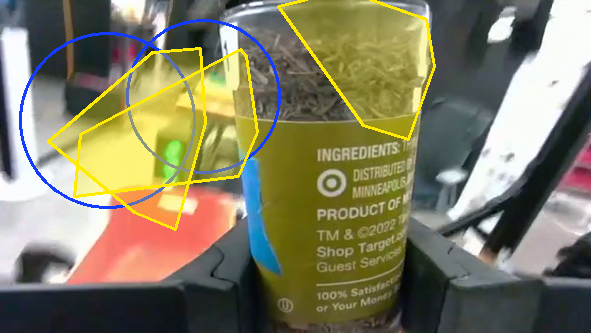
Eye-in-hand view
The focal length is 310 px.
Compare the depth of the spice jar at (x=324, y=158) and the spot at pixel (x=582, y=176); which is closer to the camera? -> The spice jar at (x=324, y=158).
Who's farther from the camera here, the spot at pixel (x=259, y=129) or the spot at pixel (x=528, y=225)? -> The spot at pixel (x=528, y=225).
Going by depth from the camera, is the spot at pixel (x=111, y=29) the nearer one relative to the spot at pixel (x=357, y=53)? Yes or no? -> No.
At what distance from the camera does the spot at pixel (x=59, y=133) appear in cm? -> 265 cm.
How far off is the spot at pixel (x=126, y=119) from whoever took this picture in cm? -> 333 cm.
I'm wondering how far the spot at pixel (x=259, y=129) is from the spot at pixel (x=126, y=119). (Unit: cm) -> 377 cm.
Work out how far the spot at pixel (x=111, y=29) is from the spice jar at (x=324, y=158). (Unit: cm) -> 397 cm.
